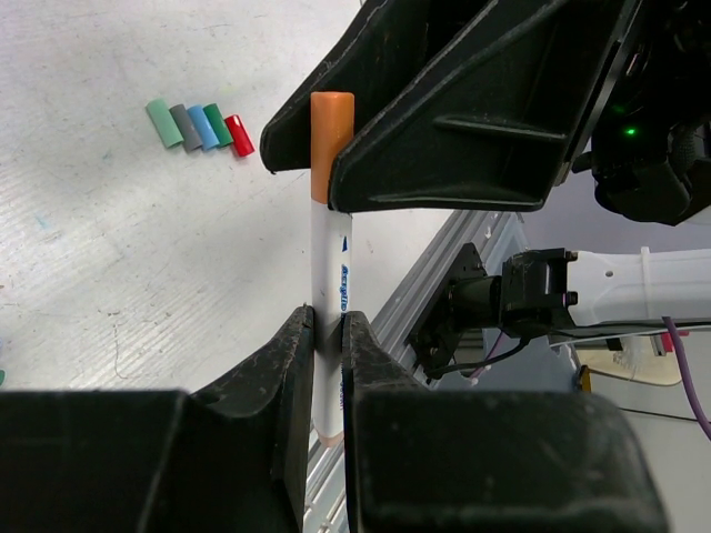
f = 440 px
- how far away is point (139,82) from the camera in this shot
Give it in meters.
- about 0.29 meters
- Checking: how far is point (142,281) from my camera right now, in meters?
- about 0.27 meters
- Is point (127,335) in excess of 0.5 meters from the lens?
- no
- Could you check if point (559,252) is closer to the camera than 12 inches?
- no
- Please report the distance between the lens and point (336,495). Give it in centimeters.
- about 37 centimeters
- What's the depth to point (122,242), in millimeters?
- about 267 millimeters
